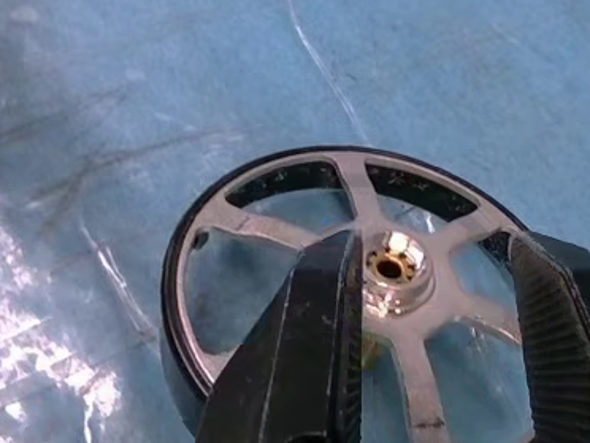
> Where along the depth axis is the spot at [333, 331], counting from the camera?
approx. 7.2 cm
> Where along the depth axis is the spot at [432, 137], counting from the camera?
approx. 17.6 cm
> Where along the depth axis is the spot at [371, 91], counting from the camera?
approx. 18.0 cm
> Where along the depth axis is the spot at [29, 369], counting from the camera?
approx. 13.6 cm
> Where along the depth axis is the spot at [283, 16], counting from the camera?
approx. 18.8 cm
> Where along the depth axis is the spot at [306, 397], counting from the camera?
approx. 6.5 cm
